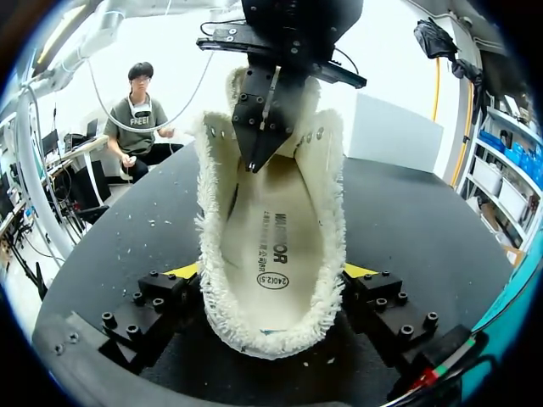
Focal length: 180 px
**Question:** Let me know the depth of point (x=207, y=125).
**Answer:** 10.5 centimetres

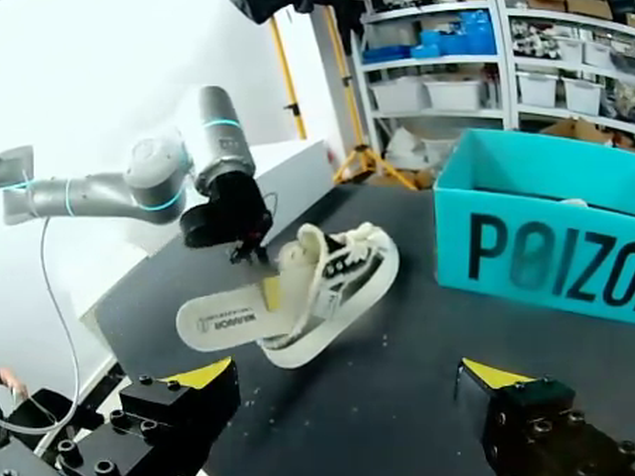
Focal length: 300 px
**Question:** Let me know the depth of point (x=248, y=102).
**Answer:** 196.3 centimetres

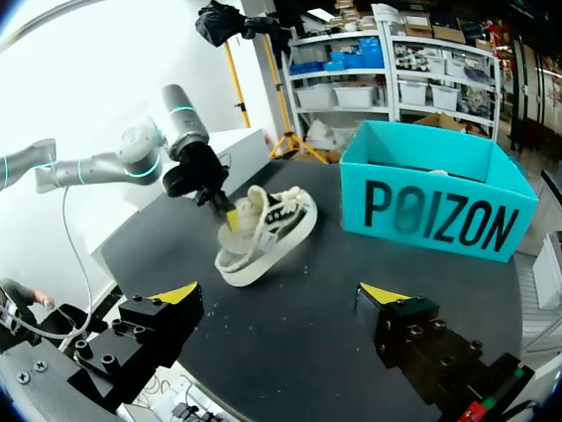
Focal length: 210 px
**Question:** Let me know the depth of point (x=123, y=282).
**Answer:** 42.5 centimetres

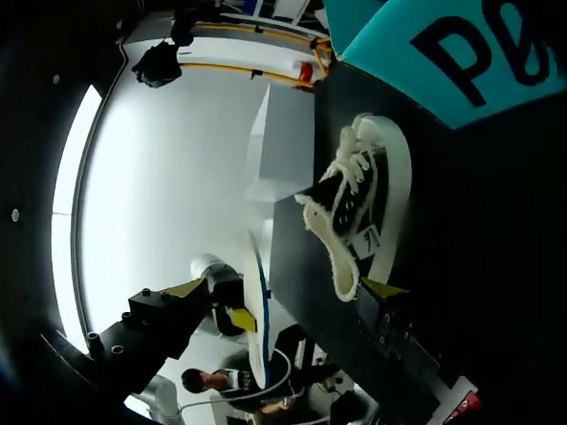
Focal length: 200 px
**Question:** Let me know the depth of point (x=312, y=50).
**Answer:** 173.9 centimetres

